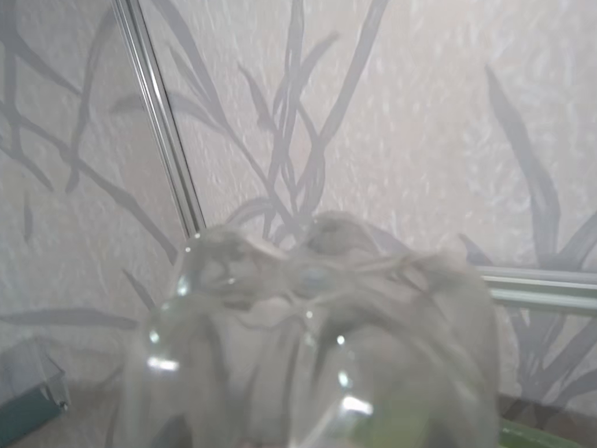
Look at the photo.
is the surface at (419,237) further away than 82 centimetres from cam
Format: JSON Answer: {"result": false}
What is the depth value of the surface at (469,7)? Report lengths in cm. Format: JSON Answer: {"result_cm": 36.6}
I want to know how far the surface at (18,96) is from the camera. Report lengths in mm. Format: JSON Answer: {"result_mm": 582}
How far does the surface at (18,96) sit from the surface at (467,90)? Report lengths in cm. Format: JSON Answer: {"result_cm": 61.9}
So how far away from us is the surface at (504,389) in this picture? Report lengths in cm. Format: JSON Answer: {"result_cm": 47.8}
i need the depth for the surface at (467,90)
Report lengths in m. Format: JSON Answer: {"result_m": 0.392}
